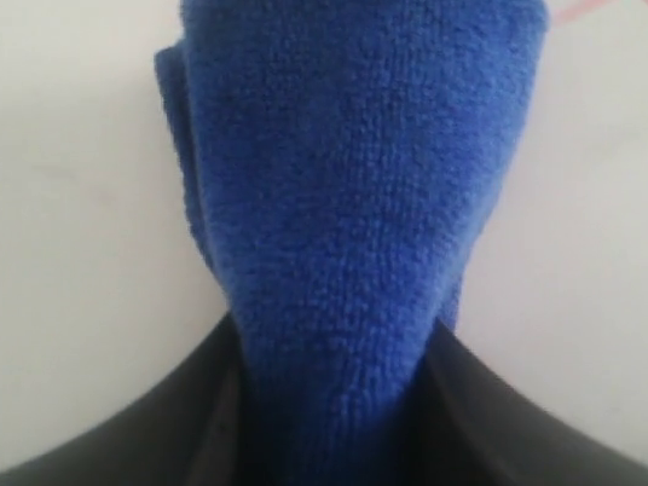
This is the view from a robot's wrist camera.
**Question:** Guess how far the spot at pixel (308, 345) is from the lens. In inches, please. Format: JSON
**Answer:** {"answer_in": 3.5}

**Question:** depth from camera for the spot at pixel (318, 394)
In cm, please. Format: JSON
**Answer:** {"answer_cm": 8.9}

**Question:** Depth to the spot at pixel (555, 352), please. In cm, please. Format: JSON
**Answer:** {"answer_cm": 13.7}

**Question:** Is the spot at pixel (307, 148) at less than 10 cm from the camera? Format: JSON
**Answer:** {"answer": true}

